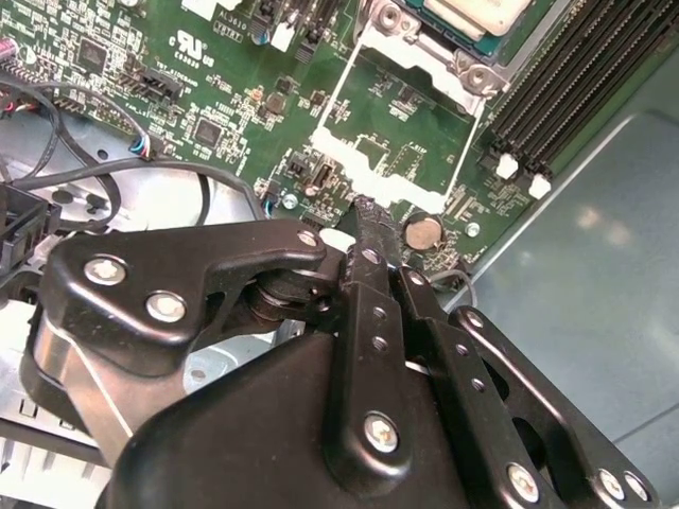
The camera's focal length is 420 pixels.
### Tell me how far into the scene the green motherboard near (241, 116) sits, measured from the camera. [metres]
Approx. 0.201 metres

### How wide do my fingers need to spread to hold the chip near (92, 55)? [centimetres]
Approx. 1.2 centimetres

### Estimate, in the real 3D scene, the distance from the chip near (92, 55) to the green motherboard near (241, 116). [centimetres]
Approx. 7.0 centimetres

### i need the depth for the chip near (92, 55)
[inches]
Approx. 7.4 inches

